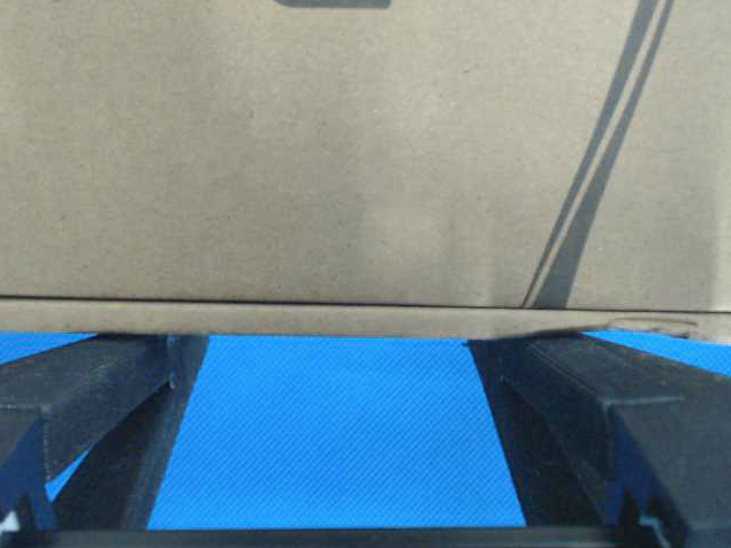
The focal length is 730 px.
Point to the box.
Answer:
[343, 149]

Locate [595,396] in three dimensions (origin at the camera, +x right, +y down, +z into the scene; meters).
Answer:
(0.033, 0.017, 0.105)

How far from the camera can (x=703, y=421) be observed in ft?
0.30

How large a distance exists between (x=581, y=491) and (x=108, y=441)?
8.5cm

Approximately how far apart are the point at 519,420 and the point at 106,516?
7.7cm

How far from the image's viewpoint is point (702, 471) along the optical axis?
0.09 metres

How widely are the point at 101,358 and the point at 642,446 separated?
8.5cm

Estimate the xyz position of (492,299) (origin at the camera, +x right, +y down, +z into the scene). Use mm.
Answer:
(22, 5, 128)

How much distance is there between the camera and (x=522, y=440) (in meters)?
0.14

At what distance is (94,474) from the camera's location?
129 millimetres

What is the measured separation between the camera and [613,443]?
101 mm

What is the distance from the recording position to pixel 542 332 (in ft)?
0.43

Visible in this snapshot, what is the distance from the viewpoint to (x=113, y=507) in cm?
12.6

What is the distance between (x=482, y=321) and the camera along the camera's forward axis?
0.13 metres
